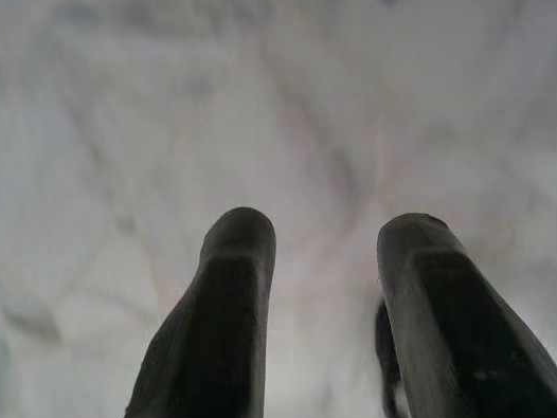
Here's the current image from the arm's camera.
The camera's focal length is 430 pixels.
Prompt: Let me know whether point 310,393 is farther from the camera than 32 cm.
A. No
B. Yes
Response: B.

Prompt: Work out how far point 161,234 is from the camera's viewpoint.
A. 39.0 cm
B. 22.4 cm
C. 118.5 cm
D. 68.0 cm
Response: D.

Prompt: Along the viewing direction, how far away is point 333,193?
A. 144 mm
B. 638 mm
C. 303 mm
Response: B.

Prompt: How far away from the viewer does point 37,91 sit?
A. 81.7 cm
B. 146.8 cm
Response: A.

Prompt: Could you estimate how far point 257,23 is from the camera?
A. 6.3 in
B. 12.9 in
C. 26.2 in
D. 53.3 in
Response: C.

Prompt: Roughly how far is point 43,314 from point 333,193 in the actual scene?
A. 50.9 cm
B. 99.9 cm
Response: A.

